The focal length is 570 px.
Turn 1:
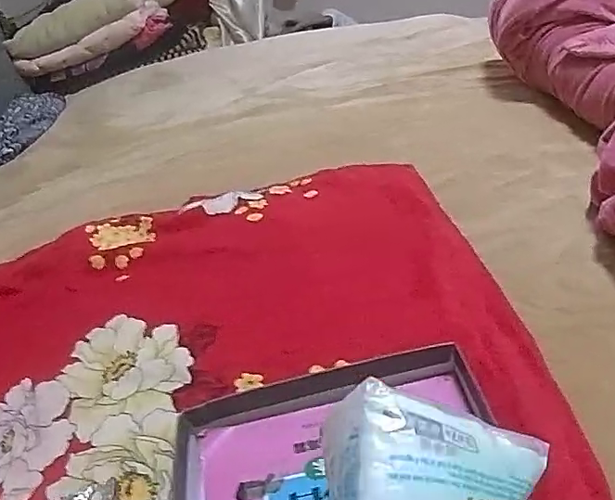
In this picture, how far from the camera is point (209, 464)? The depth is 40.8 cm.
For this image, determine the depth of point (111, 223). About 74.6 cm.
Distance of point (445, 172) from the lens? Its depth is about 75.4 cm.
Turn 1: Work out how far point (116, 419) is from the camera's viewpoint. It's about 48.2 cm away.
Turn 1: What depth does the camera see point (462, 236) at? I'd estimate 60.8 cm.
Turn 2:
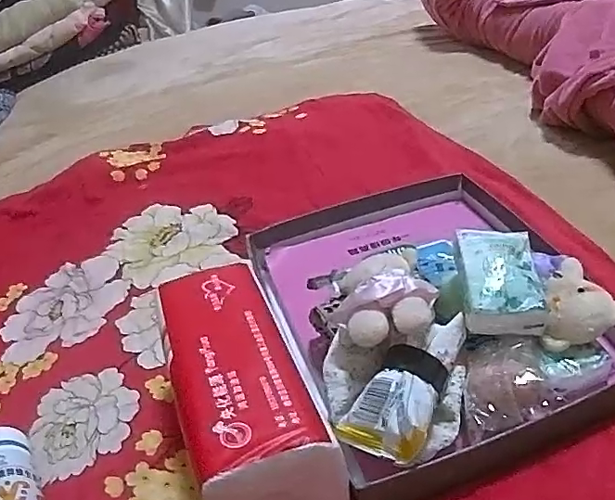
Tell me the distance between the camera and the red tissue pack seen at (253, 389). 29.6 cm from the camera.
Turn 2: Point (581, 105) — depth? The camera is 66.0 cm from point (581, 105).
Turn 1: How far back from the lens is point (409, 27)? About 158.2 cm from the camera.
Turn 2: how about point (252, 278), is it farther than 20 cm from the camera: yes
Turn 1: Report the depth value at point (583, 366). 42.1 cm, roughly.
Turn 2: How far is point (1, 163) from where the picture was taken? Approximately 109.8 cm.
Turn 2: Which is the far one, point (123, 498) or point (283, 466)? The more distant is point (123, 498).
